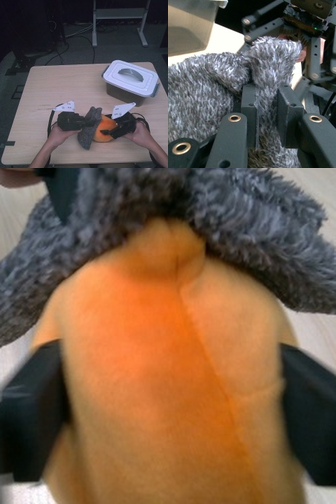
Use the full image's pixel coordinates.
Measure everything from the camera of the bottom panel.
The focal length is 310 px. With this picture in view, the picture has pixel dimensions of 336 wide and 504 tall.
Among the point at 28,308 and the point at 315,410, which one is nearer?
the point at 315,410

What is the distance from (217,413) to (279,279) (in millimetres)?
43

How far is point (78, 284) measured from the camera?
0.286 feet

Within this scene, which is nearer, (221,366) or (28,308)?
(221,366)

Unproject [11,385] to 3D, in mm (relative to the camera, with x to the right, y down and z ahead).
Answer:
(-34, 11, 62)

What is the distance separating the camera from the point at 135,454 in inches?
2.76

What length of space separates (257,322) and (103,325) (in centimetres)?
4.1

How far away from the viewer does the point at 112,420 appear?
0.070 metres

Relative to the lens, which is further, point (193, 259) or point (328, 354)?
point (328, 354)

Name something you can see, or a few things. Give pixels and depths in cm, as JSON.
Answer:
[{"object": "orange plush ball", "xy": [168, 399], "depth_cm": 7.2}]

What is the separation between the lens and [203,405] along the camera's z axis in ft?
0.244

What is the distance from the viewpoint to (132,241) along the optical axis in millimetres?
84

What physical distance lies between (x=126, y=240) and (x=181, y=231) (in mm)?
15

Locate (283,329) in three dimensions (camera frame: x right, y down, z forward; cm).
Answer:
(3.1, -0.2, 8.8)

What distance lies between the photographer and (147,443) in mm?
70

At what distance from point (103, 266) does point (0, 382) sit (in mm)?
148

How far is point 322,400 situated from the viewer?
0.068m

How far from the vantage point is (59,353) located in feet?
0.247
